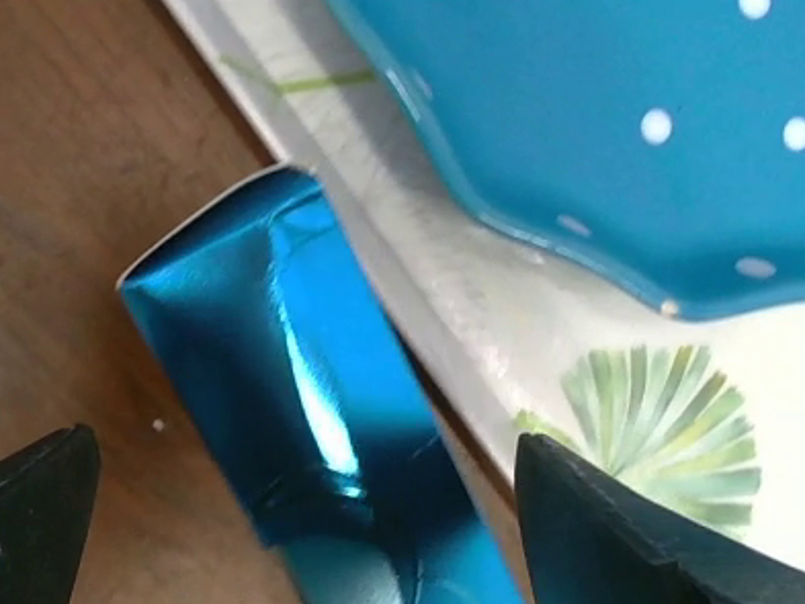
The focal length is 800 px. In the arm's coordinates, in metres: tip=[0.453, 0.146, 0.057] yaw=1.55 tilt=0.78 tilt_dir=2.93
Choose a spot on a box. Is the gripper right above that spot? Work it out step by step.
Box: at (353, 602)
Spot straight below the gripper: (302, 451)
Error right in the image ≈ 0.009 m
Error up in the image ≈ -0.027 m
Image right, in the arm's axes = (cos(yaw), sin(yaw)) = (cos(1.55), sin(1.55)) = (0.021, 1.000)
Image up, in the arm's axes = (-sin(yaw), cos(yaw)) = (-1.000, 0.021)
Move = error right × image right + error up × image up = 0.009 × (0.021, 1.000) + (-0.027) × (-1.000, 0.021) = (0.027, 0.008) m
Target = tip + move = (0.453, 0.146) + (0.027, 0.008) = (0.480, 0.154) m
Length of the move = √(0.027² + 0.008²) = 0.028 m
Lined up (within 0.02 m)? 0.028 ≥ 0.02, so no
